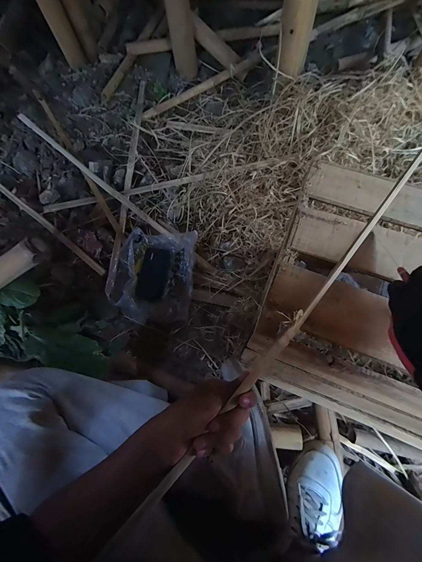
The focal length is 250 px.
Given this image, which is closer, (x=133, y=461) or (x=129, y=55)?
(x=133, y=461)

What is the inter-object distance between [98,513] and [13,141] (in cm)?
130.4

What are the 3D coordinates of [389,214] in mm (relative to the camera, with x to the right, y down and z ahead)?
(299, -112, 427)

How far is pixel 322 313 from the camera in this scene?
1.136ft

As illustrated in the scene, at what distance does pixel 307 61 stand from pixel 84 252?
4.184ft

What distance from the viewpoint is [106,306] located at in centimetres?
73.5

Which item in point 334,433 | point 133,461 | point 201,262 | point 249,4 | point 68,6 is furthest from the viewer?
point 249,4

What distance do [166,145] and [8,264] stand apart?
2.502 feet

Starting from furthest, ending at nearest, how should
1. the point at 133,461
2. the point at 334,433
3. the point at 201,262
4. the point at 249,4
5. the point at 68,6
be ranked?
the point at 249,4, the point at 68,6, the point at 201,262, the point at 334,433, the point at 133,461

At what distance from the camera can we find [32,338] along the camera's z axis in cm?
55.2

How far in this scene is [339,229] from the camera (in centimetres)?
40.8

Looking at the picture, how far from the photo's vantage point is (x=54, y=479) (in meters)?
0.389

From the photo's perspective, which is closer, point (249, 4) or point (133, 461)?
point (133, 461)

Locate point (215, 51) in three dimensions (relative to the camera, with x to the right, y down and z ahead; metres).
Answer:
(0.019, -0.987, 1.093)

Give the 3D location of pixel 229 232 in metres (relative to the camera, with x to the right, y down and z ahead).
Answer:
(0.062, -0.161, 0.849)

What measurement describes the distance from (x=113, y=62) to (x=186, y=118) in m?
0.459

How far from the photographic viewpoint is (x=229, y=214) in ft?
2.800

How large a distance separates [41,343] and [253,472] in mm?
504

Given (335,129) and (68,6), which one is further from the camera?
(68,6)

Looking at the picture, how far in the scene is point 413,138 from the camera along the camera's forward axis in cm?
80.4

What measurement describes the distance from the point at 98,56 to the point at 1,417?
1.453 m

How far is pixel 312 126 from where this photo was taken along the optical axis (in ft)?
2.720

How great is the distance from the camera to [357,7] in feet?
3.286
